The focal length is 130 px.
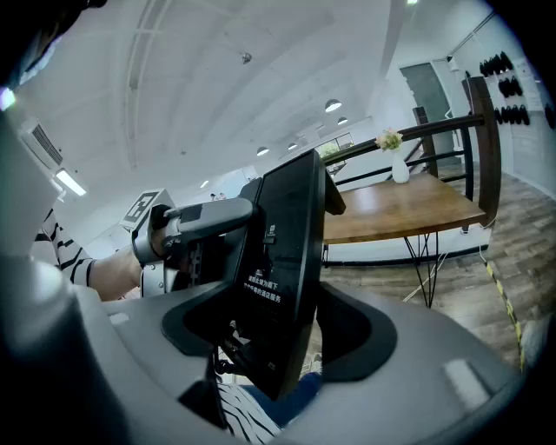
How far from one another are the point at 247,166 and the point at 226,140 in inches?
73.42

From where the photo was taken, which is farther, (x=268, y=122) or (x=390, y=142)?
(x=268, y=122)

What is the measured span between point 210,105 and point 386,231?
493.7 cm

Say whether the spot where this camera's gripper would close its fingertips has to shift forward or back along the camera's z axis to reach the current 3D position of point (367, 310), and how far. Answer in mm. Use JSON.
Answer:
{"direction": "back", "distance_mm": 50}

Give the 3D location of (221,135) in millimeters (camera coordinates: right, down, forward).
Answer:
(-2112, -3199, 4171)

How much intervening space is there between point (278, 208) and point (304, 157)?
0.193 ft

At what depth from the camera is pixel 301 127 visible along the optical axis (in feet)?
17.362

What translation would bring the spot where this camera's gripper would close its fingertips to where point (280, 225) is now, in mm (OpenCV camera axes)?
(9, -49, 7)

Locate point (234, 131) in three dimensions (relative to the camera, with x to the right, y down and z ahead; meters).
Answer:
(-1.659, -3.463, 4.396)

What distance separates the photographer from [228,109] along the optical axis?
340.3 centimetres

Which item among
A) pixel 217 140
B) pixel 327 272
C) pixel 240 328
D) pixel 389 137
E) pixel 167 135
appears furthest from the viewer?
pixel 217 140

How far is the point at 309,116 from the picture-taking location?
4.676 m

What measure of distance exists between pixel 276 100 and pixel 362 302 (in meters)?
5.614

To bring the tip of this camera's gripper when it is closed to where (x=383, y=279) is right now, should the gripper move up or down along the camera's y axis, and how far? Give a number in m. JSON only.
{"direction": "down", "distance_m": 0.436}

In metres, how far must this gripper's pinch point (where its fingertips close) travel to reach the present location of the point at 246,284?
0.024

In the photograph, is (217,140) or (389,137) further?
(217,140)

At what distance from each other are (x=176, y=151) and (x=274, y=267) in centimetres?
528.9

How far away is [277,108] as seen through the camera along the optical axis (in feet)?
13.285

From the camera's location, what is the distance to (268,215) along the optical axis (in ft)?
0.406

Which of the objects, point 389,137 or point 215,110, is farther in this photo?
point 215,110

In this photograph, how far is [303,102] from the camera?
392.2cm

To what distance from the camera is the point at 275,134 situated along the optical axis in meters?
5.419

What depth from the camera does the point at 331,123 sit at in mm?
4990

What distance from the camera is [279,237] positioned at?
0.360 ft

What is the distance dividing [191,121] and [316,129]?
529.7 centimetres

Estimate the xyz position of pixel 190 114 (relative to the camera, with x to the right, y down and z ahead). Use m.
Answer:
(-2.583, -3.166, 2.825)

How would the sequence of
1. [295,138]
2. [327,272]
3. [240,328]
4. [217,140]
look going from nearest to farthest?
[240,328], [327,272], [217,140], [295,138]
